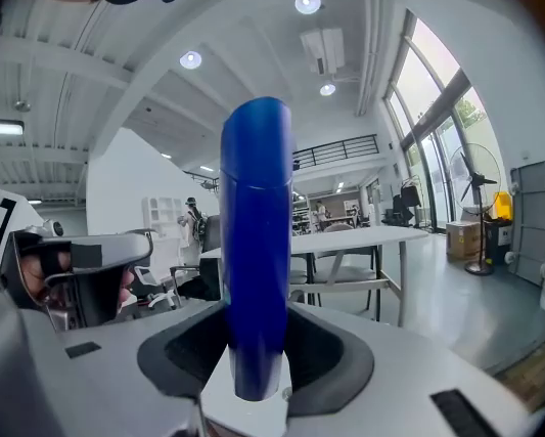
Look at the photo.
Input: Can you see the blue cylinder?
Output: Yes.
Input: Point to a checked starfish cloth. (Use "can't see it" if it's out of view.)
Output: can't see it
